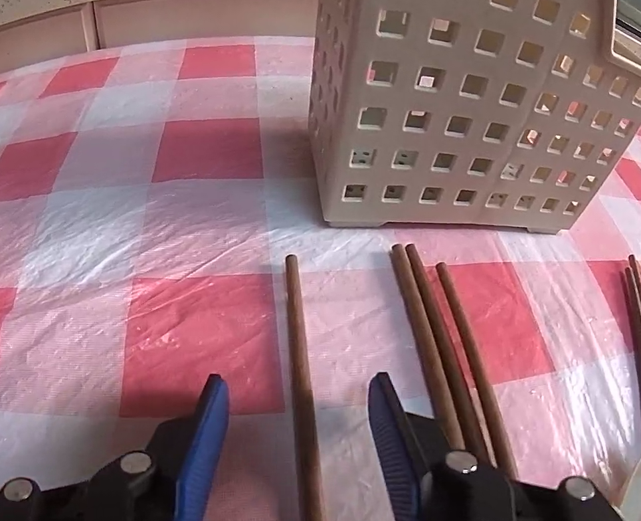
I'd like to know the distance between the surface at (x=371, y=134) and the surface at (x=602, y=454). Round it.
The direct distance between the surface at (x=371, y=134) and the surface at (x=602, y=454) works out to 16 cm.
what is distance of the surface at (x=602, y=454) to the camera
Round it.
Along the camera's viewing axis, the surface at (x=602, y=454) is 13 cm out.
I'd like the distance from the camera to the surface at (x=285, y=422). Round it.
The image puts the surface at (x=285, y=422) at a depth of 13 cm.
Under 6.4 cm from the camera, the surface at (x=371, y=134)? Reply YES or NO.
NO
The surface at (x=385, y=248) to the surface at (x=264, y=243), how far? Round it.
Going straight from the surface at (x=385, y=248) to the surface at (x=264, y=243) covers 5 cm.
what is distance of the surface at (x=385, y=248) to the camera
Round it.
The range from the camera to the surface at (x=385, y=248) is 18 cm.
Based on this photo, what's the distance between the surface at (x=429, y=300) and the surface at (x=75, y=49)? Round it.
Straight-line distance, the surface at (x=429, y=300) to the surface at (x=75, y=49): 35 cm.
